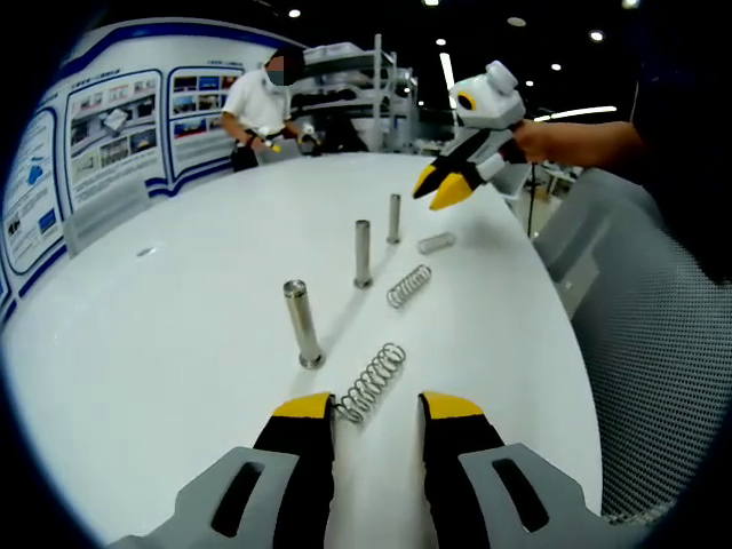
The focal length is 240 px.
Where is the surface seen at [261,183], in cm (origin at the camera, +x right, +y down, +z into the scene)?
(-34.9, -30.7, 66.1)

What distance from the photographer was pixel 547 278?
232 millimetres

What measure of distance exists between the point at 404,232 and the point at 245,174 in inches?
36.80

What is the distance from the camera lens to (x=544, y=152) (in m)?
0.21

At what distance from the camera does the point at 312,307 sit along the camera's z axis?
190 millimetres

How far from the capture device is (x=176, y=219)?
423mm

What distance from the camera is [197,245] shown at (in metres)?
0.29

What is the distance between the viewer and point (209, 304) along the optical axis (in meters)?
0.19

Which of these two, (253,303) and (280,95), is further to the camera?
(280,95)

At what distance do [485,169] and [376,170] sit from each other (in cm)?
64.0

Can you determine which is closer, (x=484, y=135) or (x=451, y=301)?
(x=451, y=301)

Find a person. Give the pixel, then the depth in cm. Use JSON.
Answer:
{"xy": [260, 109], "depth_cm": 106.3}

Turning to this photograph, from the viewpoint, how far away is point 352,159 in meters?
1.11

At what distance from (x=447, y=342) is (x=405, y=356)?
0.03 m

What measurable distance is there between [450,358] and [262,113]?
5.194ft

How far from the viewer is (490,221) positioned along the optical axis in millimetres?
378

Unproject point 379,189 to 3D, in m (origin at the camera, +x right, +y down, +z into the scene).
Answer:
(0.014, -0.211, 0.530)

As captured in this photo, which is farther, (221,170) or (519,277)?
(221,170)
